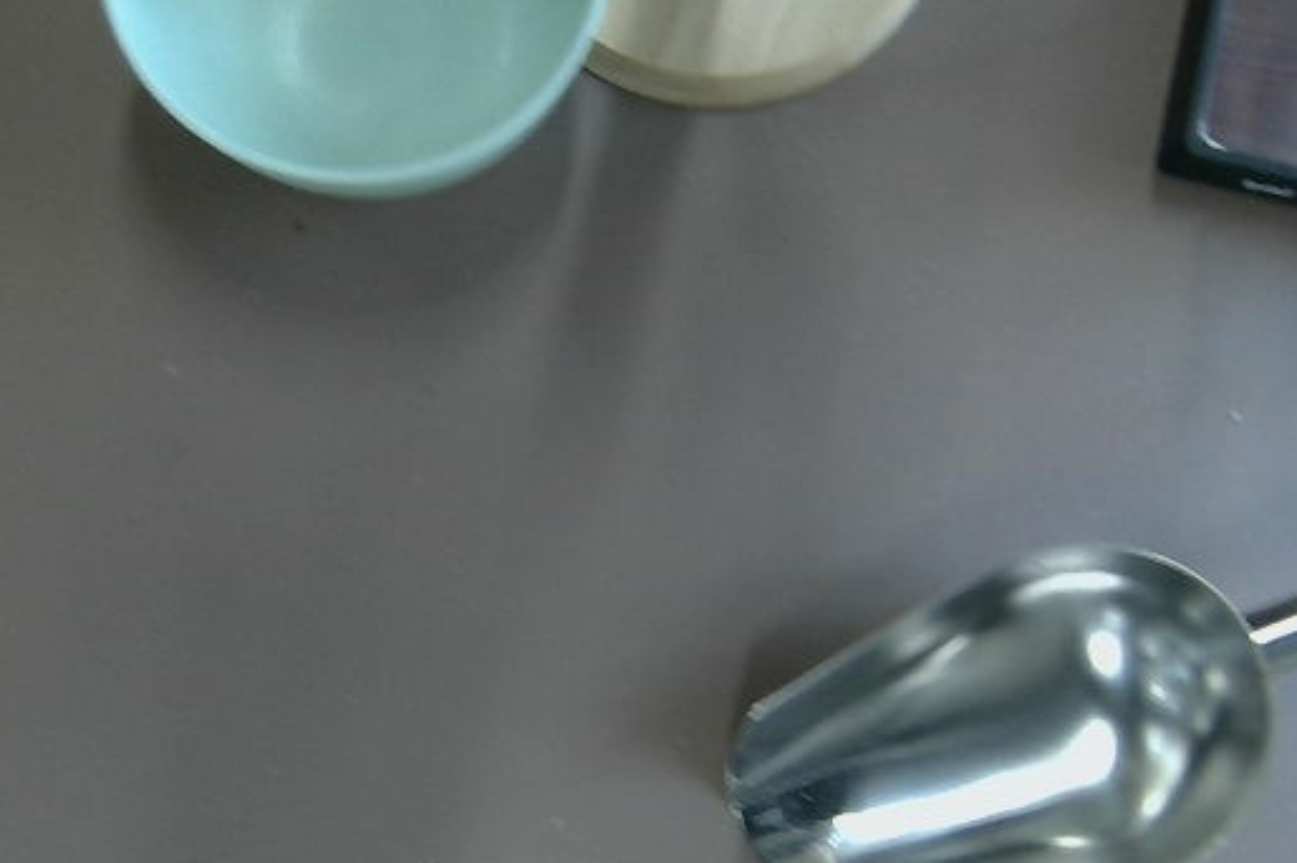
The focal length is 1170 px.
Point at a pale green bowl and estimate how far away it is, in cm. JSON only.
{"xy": [349, 59], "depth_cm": 35.6}
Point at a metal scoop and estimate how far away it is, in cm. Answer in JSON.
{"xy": [1038, 740], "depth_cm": 33.2}
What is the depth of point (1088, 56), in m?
0.38
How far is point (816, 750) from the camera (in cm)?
33.9
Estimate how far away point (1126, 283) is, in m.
0.37
